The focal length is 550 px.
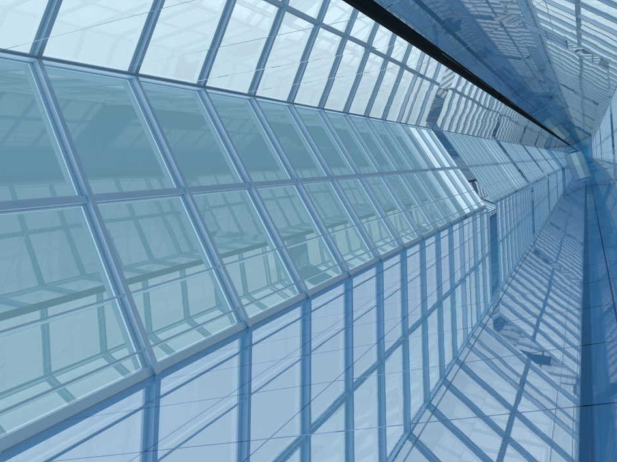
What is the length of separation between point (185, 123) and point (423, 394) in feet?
146

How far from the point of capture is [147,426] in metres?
4.92

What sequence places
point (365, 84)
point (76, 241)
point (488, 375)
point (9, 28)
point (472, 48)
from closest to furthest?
point (488, 375) < point (9, 28) < point (472, 48) < point (365, 84) < point (76, 241)

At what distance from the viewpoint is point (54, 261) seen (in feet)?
174

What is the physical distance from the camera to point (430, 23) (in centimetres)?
797

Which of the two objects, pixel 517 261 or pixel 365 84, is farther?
pixel 365 84

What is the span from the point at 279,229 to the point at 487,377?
34.8 meters

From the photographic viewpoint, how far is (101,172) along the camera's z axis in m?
50.8

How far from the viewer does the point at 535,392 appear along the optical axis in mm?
3350

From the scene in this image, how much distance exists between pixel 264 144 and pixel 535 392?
123 ft

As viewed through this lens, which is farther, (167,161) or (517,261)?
(167,161)

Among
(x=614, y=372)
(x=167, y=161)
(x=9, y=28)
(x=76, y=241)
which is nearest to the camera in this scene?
(x=614, y=372)

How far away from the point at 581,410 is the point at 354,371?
2056mm

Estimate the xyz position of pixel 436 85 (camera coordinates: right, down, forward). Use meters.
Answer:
(3.25, -3.57, 13.57)

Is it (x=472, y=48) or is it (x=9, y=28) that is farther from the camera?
(x=472, y=48)

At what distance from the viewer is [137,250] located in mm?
49180

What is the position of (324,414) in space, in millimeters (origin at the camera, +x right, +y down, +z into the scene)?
(102, 1102, 3978)

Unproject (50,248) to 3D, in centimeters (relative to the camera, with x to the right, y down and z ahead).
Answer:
(-2365, 142, 5314)

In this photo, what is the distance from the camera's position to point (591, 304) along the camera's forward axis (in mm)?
4778

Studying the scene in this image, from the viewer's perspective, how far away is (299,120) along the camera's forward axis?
1481 cm

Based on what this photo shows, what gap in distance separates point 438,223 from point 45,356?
37532 mm

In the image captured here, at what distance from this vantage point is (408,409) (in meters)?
3.64

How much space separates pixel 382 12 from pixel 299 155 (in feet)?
99.3
